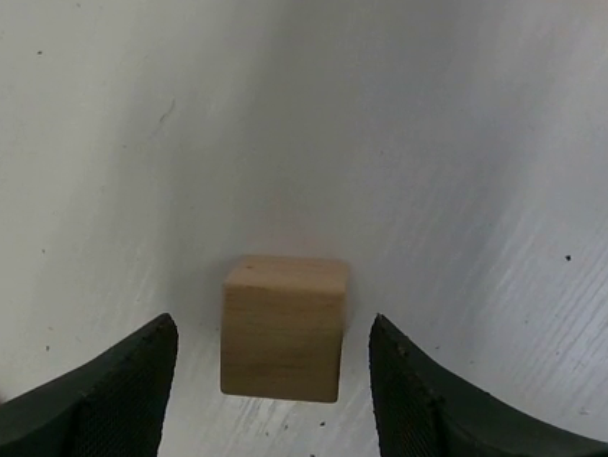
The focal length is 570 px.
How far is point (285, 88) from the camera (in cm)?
15.0
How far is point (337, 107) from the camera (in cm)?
15.0
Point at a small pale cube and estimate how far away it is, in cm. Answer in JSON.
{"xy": [284, 306], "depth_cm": 13.4}
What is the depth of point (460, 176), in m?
0.151
